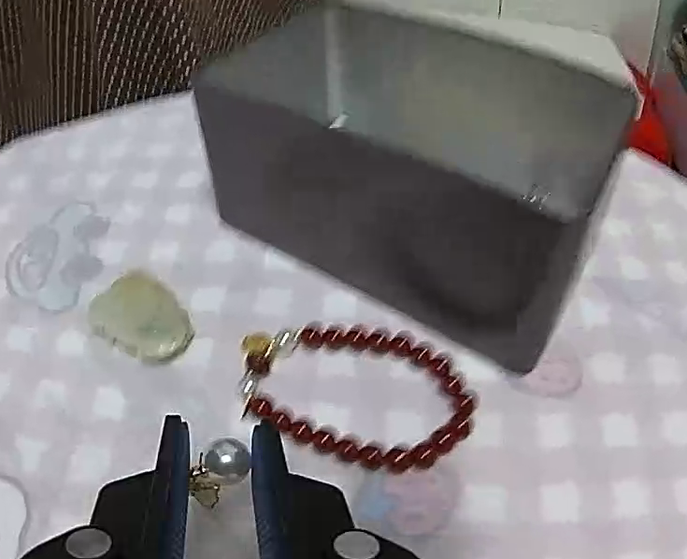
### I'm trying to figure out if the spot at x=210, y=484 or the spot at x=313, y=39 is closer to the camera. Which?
spot at x=210, y=484

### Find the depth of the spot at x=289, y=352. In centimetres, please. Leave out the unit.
19.1

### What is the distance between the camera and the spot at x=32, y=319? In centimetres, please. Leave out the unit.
20.2

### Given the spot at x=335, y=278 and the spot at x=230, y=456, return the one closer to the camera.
spot at x=230, y=456

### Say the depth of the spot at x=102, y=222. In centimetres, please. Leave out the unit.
24.1

